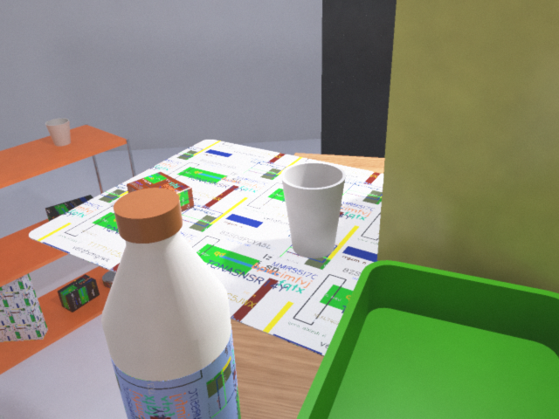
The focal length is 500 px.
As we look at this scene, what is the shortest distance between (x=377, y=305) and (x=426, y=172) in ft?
0.421

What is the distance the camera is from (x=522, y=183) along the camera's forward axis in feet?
1.252

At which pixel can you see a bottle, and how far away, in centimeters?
(168, 319), 23.1 centimeters

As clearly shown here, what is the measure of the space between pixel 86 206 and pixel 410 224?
0.421 m

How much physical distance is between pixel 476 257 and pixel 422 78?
163 mm

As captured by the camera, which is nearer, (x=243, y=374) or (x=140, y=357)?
(x=140, y=357)

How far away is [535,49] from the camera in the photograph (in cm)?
34.1

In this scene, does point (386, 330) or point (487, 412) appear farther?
point (386, 330)

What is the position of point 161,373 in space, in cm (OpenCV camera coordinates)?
(-5.7, 7.9, 23.9)

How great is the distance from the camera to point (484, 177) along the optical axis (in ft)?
1.322

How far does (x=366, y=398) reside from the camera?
1.208ft

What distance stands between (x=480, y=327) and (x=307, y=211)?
0.624 ft

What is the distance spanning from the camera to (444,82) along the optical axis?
1.306 feet

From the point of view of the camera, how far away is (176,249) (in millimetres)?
235

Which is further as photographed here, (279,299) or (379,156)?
(379,156)

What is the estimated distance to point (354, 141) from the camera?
112.0 centimetres

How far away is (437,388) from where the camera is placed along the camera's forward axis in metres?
0.374

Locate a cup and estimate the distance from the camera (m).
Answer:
(313, 206), 0.493 m

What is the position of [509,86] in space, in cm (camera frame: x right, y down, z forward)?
(16.8, -9.0, 36.2)
